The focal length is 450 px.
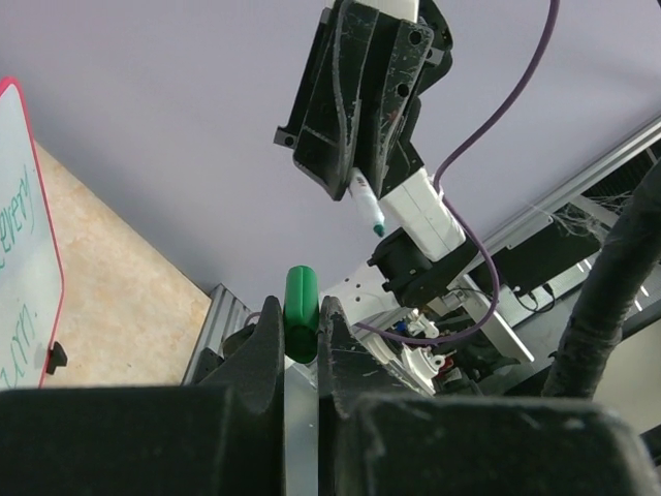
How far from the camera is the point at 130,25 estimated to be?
74.4 centimetres

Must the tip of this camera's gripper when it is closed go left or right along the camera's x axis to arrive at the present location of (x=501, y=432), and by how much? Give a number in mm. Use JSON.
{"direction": "right", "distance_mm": 21}

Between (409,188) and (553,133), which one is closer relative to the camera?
(409,188)

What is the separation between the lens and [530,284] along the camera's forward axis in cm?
106.2

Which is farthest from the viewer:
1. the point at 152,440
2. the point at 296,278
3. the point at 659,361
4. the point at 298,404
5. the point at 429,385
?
the point at 659,361

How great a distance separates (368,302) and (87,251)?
1.464ft

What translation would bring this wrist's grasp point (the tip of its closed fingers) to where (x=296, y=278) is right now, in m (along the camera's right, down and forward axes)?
(-0.003, -0.009, 0.004)

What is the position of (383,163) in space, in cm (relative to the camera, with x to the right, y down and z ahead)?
(2.8, -4.5, 23.9)

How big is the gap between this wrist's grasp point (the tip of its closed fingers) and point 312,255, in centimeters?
79.5

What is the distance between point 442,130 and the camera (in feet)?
2.727

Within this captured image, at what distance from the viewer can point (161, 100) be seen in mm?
797

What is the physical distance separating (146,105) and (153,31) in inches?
5.03

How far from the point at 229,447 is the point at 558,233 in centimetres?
110.2

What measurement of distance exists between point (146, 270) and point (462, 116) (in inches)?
24.96

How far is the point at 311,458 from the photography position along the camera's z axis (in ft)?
2.693

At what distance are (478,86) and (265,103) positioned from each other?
380 millimetres

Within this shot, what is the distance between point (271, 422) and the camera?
0.246ft

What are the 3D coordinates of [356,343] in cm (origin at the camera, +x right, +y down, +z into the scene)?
(0.6, 2.2, 10.4)

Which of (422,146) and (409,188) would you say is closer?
(409,188)

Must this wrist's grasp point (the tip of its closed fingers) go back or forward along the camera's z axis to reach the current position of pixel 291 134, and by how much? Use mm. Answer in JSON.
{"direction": "forward", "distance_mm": 145}

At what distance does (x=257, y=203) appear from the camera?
889mm

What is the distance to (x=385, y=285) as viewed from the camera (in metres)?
0.614

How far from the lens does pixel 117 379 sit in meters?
0.576

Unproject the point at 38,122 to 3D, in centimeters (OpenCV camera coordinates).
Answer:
(-54.7, -23.5, 80.0)

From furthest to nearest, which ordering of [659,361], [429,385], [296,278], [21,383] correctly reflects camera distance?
[659,361], [429,385], [21,383], [296,278]

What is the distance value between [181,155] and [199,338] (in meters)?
0.347

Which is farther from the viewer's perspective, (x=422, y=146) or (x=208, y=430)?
(x=422, y=146)
